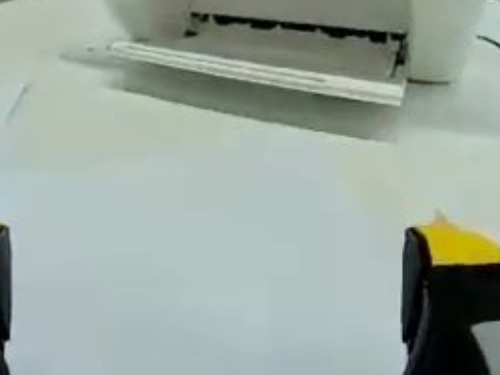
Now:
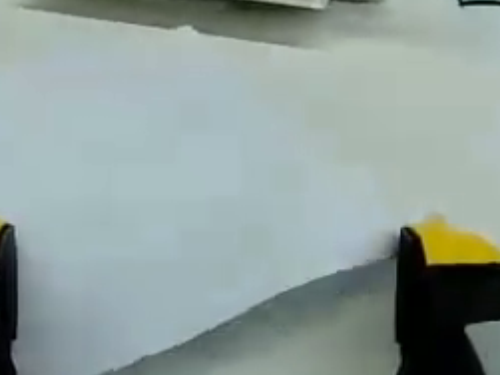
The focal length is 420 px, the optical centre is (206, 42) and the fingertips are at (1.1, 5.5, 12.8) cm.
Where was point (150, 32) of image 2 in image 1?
[242, 125]
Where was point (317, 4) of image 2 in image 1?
[399, 101]
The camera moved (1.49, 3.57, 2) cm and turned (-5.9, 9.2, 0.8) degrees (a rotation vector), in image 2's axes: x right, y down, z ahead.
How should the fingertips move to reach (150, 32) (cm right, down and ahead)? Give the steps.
Match in image 1: (242, 125)
Lens distortion: small
Without the rotation = (242, 125) rotated by (5.9, -9.2, -0.8) degrees = (175, 81)
Parallax in y = 81 − 32 = 49 px
Pixels from centre = 81 − 42 = 39 px
Depth = (focal length × move down − pixels from centre × move ahead) / parallax = (420 × 3.57 − 39 × 2) / 49 = (1499.4 − 78) / 49 = 1421.4 / 49 = 29.0 cm
Right of the camera = (x − centre x) × depth / focal length = (150 − 206) × 29.0 / 420 = -3.9 cm
Down from the camera = (y − centre y) × depth / focal length = (32 − 42) × 29.0 / 420 = -0.7 cm
Offset = (right, down, depth) − fingertips = (-3.9, -0.7, 29.0) − (1.1, 5.5, 12.8) = (-5.0, -6.2, 16.2) cm
If I closed now, would that point be between the fingertips? no
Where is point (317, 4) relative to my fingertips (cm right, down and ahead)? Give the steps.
Match in image 1: (399, 101)
Lens distortion: too large to triangulate
Depth ≈ 26.6 cm
Right of the camera ≈ 7.2 cm
Down from the camera ≈ -2.4 cm
Offset = (right, down, depth) − fingertips = (7.2, -2.4, 26.6) − (1.1, 5.5, 12.8) = (6.1, -7.9, 13.8) cm
If I closed now, would that point be between the fingertips? no
